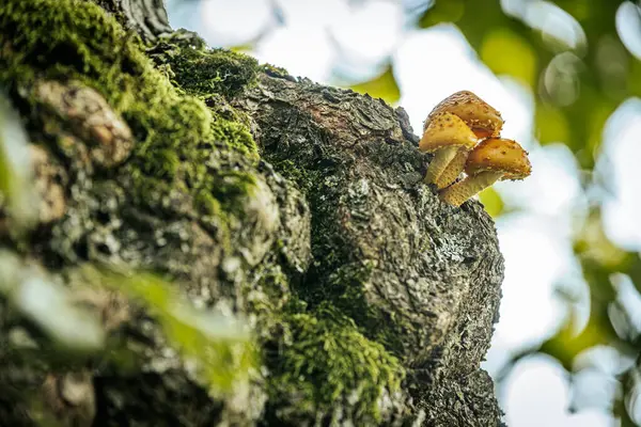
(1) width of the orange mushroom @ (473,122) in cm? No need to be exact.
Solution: 5 centimetres
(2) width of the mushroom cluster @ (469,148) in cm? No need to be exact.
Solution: 7 centimetres
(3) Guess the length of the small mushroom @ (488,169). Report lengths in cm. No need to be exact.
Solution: 6 centimetres
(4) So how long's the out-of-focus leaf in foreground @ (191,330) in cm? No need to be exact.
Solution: 8 centimetres
